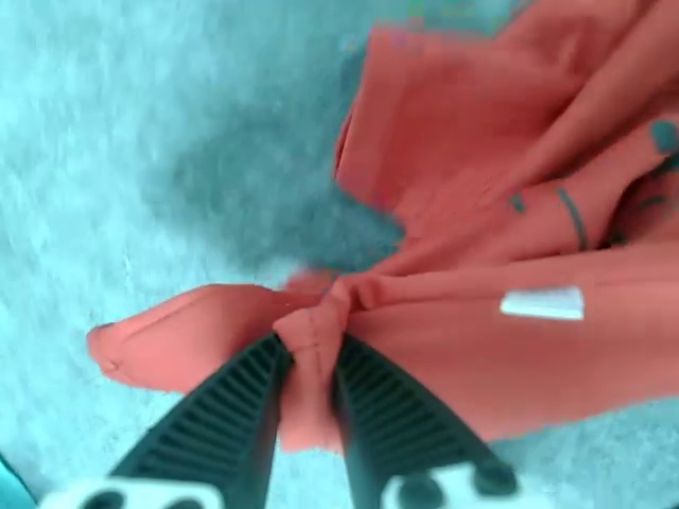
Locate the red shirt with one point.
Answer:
(509, 351)

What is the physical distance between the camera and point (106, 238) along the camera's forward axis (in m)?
0.193

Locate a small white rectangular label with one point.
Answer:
[543, 303]

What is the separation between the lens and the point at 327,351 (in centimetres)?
12.2

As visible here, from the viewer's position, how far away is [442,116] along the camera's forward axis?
0.492 feet

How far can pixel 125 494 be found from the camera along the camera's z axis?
0.233ft

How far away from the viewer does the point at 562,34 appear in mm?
140

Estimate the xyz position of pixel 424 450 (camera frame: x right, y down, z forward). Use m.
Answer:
(0.017, 0.035, 0.085)

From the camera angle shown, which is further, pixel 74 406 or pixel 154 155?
pixel 74 406

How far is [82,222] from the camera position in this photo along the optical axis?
18.9 cm

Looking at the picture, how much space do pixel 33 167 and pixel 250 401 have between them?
0.135 meters

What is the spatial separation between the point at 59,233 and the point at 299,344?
0.410ft

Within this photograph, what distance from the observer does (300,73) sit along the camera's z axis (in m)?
0.162

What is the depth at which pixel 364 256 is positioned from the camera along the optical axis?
0.199 metres

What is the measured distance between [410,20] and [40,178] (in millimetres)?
143

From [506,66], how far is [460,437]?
0.351 feet

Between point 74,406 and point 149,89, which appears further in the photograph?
point 74,406

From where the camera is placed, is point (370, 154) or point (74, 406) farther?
point (74, 406)

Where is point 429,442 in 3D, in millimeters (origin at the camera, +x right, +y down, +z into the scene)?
(18, 35, 87)
